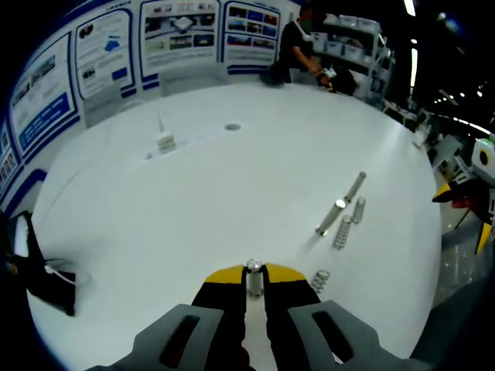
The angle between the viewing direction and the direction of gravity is 46 degrees.
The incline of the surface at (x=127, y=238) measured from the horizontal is 0 degrees.
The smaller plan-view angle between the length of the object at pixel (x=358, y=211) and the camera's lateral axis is 51 degrees.
